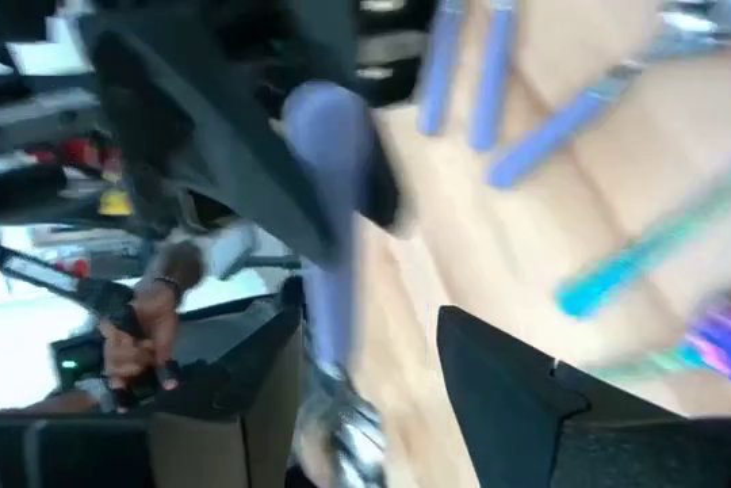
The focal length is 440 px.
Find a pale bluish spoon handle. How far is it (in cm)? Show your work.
Location: (525, 156)
Edges: (490, 183), (602, 97)
Span in pixels = √((602 - 490)² + (183 - 97)²) = 141 px
Actual span ≈ 8.1 cm
Depth = focal length × actual span / span in pixels = 440 × 8.1 / 141 = 25.3 cm
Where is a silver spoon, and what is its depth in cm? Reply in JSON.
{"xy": [704, 25], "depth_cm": 17.6}
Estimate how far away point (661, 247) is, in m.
0.209
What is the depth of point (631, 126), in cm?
21.5
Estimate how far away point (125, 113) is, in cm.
12.2
